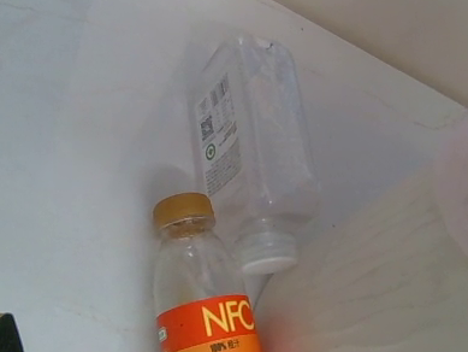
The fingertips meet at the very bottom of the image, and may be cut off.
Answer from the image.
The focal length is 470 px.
| axial distance tip to the white label at (219, 142) | 24.6 centimetres |
| the white cap lateral side vs the fingertips | right |
| sideways alignment to the white label at (219, 142) | left 2.3 centimetres |
| forward reach from the fingertips to the white cap | 18.2 centimetres |
